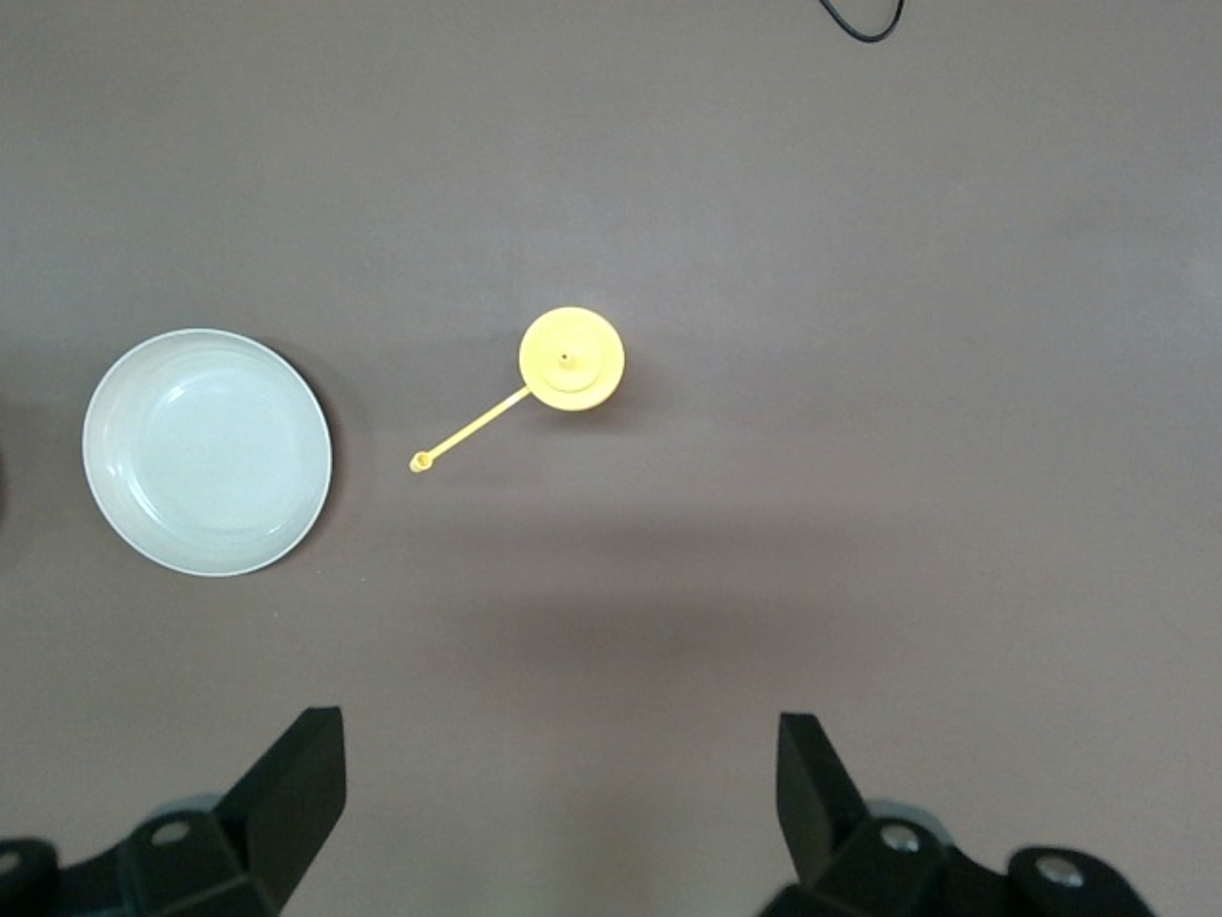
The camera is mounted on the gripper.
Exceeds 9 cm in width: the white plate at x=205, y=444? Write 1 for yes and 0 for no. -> 1
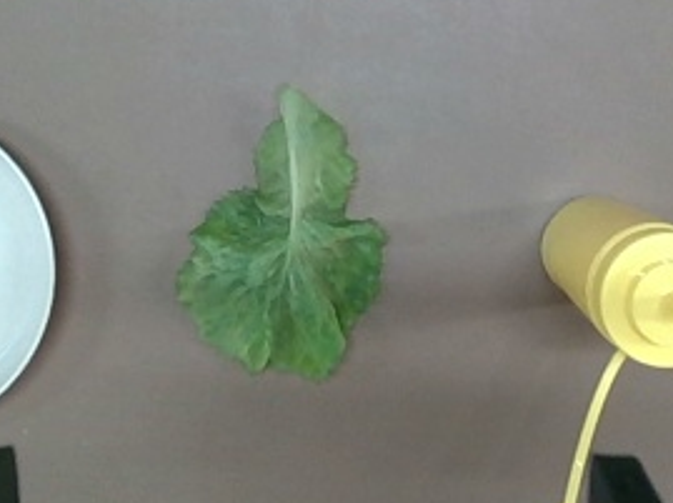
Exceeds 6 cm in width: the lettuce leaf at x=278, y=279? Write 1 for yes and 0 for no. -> 1
